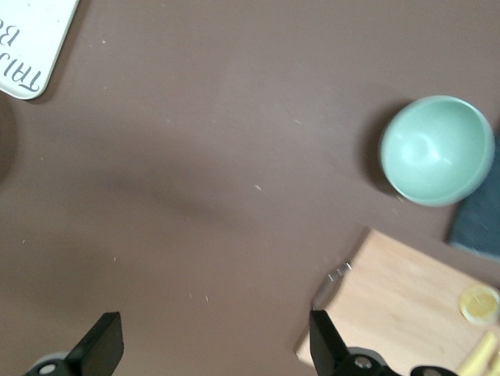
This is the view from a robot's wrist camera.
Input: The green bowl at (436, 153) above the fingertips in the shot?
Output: Yes.
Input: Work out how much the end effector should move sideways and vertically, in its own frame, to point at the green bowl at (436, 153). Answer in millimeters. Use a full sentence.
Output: The alignment correction needed for the green bowl at (436, 153) in the gripper frame is 286mm to the right and 91mm up.
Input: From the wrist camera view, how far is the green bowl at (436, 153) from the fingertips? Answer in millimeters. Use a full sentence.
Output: The gap between the jaw tips and the green bowl at (436, 153) is about 411mm.
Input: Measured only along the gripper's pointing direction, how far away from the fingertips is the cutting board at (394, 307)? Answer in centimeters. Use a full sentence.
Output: The cutting board at (394, 307) lies ahead of the gripper tips, along the gripper axis, by 30.3cm.
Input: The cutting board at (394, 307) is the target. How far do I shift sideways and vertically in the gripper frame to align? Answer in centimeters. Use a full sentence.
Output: To line the gripper up with the cutting board at (394, 307) in its own frame, it should move 25.3cm to the right and 14.2cm down.
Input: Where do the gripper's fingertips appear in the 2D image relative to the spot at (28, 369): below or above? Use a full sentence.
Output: In the 2D image, the gripper's fingertips are above the spot at (28, 369).
